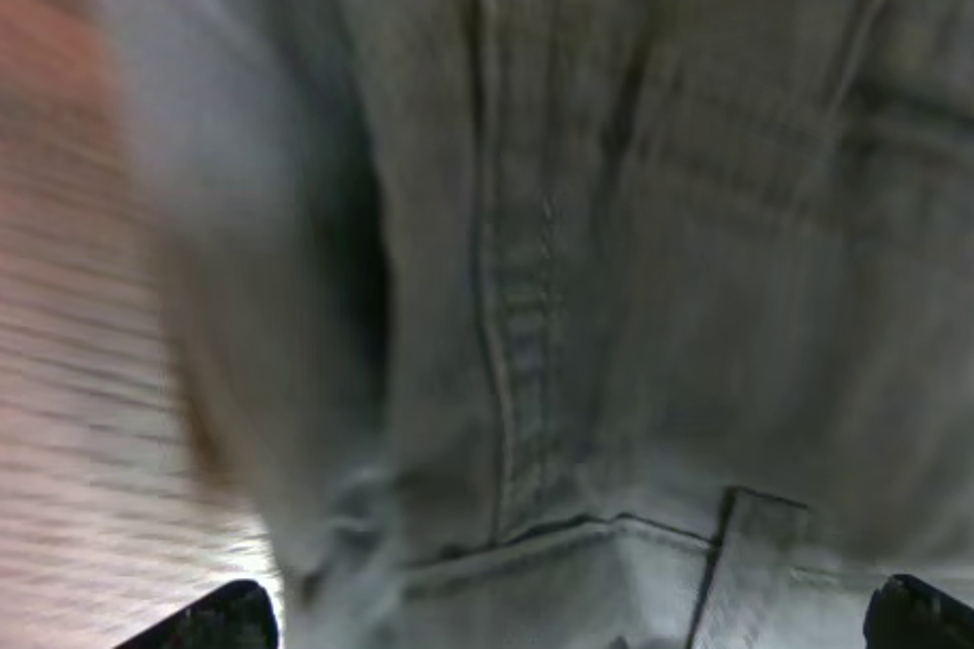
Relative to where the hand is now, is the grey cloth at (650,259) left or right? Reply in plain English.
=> Pretty sure it's right.
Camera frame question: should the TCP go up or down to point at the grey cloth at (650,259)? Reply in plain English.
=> Head up to aim at the grey cloth at (650,259).
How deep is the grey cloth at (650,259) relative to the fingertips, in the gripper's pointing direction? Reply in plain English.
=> Close to 2 inches.
